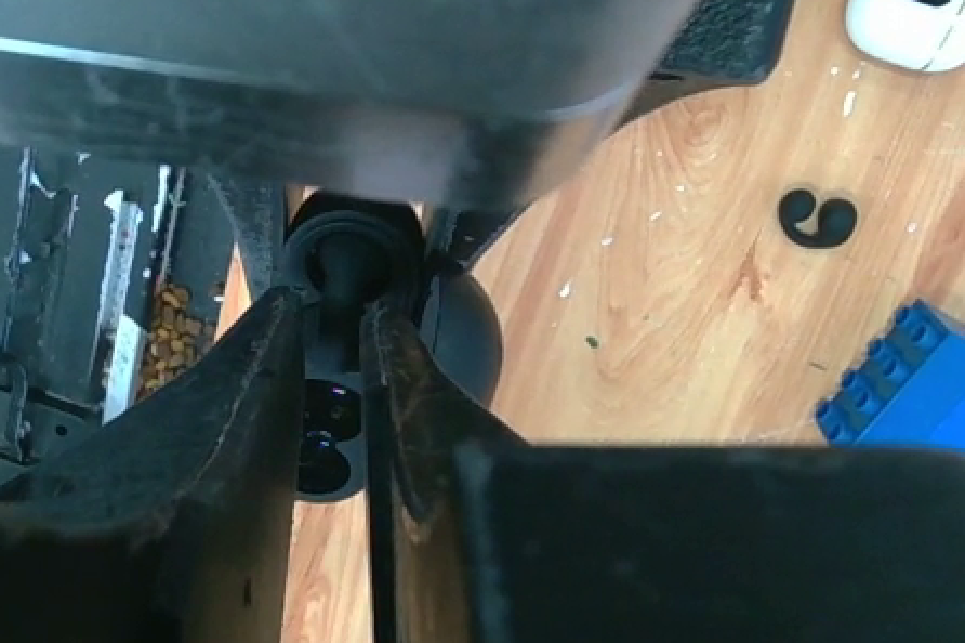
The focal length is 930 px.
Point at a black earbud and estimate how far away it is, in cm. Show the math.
Location: (838, 215)
Endpoints: (777, 210), (854, 231)
Apparent size = sqrt((854 - 777)^2 + (231 - 210)^2) = 80 px
Actual size: about 2.8 cm
Depth = focal length * actual size / apparent size = 930 * 2.8 / 80 = 32.5 cm
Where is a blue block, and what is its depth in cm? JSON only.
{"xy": [940, 388], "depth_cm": 32.8}
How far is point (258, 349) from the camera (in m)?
0.118
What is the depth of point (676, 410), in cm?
38.3
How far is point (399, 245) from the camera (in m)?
0.152
